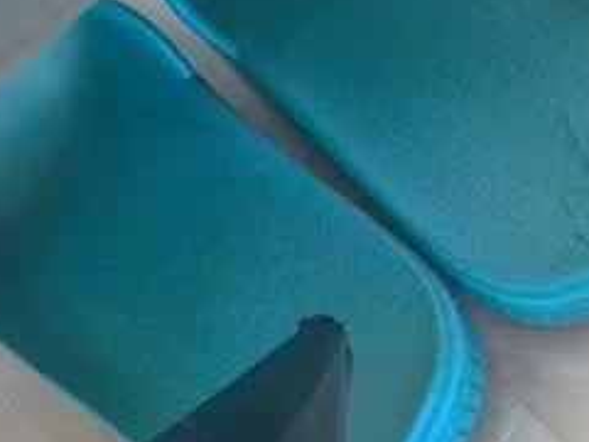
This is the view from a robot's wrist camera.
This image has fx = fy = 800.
Query: How far away does the dark green foam slides at (482, 104) sit from the point where this was shot, in centimetres? Roughly is fine.
Result: about 20 centimeters
Query: the camera and pixel (543, 116) more than 10 centimeters apart?
Result: yes
Query: As seen in the photo, which lies farther from the camera: pixel (185, 96) or pixel (327, 261)?
Result: pixel (185, 96)
Query: Of pixel (84, 266) and pixel (204, 47), which has the smaller depth?
Result: pixel (84, 266)
Query: What distance separates pixel (20, 337) from the camera, in centimetres? Roughly is fine.
Result: about 24 centimeters
Query: Distance from camera to pixel (381, 84): does it exceed 30 centimeters?
Result: no
Query: From pixel (185, 96), how far is the dark green foam slides at (482, 104), in centimetres? Roughly is fine.
Result: about 9 centimeters
